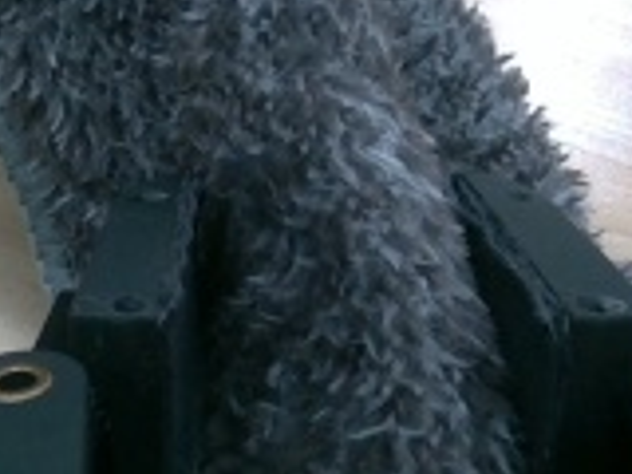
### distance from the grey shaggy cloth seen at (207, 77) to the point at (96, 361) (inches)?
1.4 in

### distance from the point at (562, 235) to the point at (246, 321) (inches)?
1.3 in

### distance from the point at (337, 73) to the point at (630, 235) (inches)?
3.5 in

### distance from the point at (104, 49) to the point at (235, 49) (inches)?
0.6 in

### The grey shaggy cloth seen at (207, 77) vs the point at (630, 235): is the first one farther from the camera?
no

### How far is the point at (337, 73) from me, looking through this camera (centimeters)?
8.8 cm

